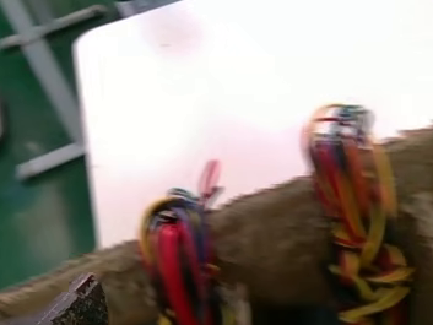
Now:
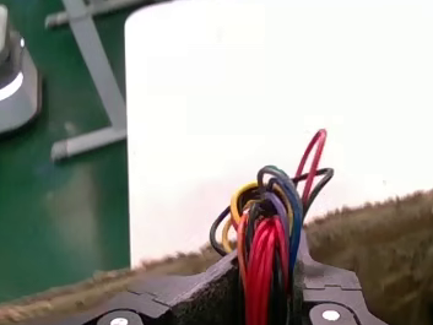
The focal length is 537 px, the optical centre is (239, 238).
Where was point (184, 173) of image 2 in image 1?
[143, 181]
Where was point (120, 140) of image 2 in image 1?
[83, 154]
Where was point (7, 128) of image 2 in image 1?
out of view
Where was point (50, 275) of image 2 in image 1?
hidden
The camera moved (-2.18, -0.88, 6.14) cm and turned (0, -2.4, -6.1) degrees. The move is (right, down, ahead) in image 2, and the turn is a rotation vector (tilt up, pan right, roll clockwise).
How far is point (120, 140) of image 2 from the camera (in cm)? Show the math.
In image 1: (83, 154)
Lens distortion: small
With the camera's turn undone = (83, 154) rotated by (0, 2.4, 6.1) degrees = (117, 140)
Shift in x = 117 - 120 = -3 px, too small to triangulate
Estimated depth ≈ 168.7 cm
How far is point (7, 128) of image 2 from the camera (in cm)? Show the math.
In image 1: out of view, so can't triangulate
Estimated depth ≈ 179.7 cm
